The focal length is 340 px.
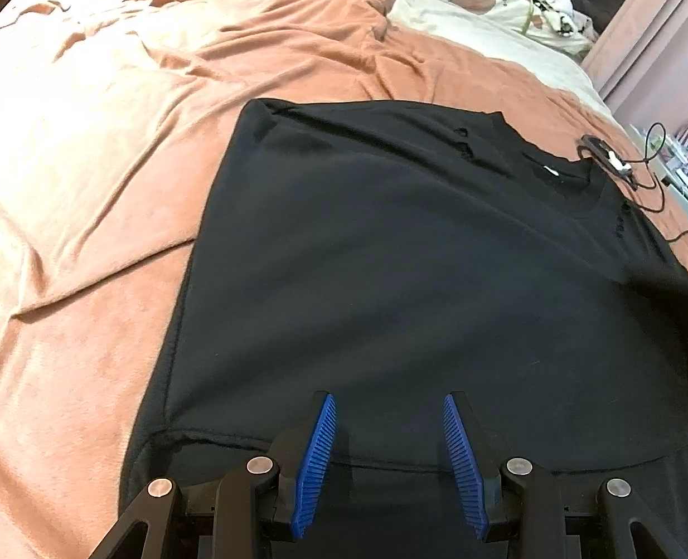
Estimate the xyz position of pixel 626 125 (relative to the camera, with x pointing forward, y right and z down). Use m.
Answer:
(0.990, 1.179, -0.717)

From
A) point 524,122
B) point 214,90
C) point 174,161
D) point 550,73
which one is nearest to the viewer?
point 174,161

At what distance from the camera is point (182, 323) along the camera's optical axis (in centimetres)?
15.2

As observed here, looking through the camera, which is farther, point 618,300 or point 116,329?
point 618,300

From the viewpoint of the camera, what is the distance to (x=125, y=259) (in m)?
0.173

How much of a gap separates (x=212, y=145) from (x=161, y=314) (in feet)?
0.475

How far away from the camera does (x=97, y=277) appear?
0.161 meters

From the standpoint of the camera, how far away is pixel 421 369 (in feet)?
0.538

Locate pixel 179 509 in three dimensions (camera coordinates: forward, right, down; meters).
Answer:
(0.061, -0.042, 0.053)

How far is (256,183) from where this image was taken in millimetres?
215

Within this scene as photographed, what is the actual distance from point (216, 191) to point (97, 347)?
118mm

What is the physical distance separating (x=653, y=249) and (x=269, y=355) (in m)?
0.470

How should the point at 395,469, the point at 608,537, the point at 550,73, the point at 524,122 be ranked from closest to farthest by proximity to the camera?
the point at 608,537, the point at 395,469, the point at 524,122, the point at 550,73

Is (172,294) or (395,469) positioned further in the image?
(172,294)

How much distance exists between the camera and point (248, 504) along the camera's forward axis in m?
0.062

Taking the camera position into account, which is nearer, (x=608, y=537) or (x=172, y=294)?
(x=608, y=537)

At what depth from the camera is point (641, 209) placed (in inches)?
13.61

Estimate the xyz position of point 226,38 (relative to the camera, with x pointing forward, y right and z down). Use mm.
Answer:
(294, -139, -268)

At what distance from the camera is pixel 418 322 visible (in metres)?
0.180

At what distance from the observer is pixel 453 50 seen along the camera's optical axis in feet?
1.531

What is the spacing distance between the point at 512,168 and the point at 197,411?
327 millimetres

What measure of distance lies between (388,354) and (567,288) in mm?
165
